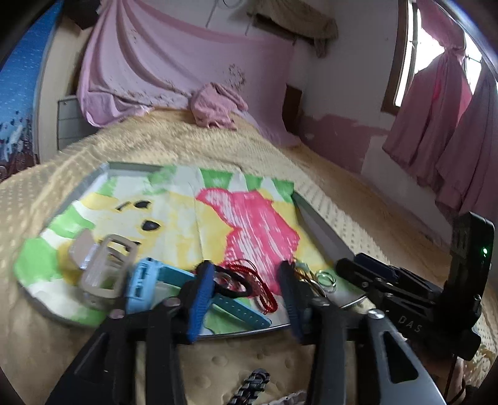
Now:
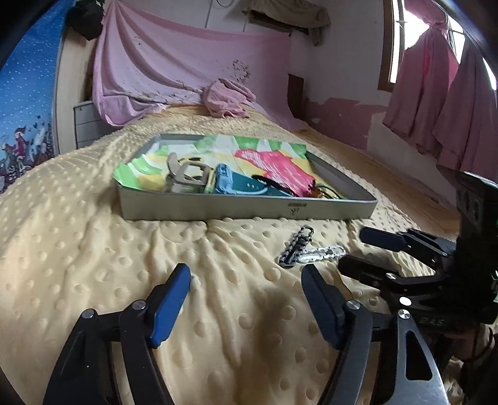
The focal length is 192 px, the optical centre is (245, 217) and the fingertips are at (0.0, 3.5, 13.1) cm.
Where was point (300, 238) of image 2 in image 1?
[247, 389]
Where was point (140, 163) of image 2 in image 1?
[66, 220]
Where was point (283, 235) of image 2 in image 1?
[224, 380]
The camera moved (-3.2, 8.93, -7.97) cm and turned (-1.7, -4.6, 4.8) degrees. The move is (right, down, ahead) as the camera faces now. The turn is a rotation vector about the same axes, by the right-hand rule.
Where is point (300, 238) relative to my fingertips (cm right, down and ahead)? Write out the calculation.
Match in image 1: (247, 389)
Lens distortion: too large to triangulate
Estimated depth ≈ 17.2 cm
Right of the camera = (x - centre x) * depth / focal length = (300 - 245) * 17.2 / 192 = 4.9 cm
Down from the camera = (y - centre y) * depth / focal length = (238 - 217) * 17.2 / 192 = 1.9 cm
From the fingertips = (right, down, depth) - fingertips = (4.9, 1.9, 17.2) - (0.0, 3.5, 13.1) = (4.9, -1.6, 4.1) cm
Would the fingertips close on that exact spot? no
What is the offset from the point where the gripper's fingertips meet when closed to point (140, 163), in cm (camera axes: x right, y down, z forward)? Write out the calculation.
Match in image 1: (66, 220)
Lens distortion: too large to triangulate
Estimated depth ≈ 23.0 cm
Right of the camera ≈ -14.6 cm
Down from the camera ≈ -7.4 cm
From the fingertips = (right, down, depth) - fingertips = (-14.6, -7.4, 23.0) - (0.0, 3.5, 13.1) = (-14.6, -10.9, 9.9) cm
Would the fingertips close on that exact spot? no
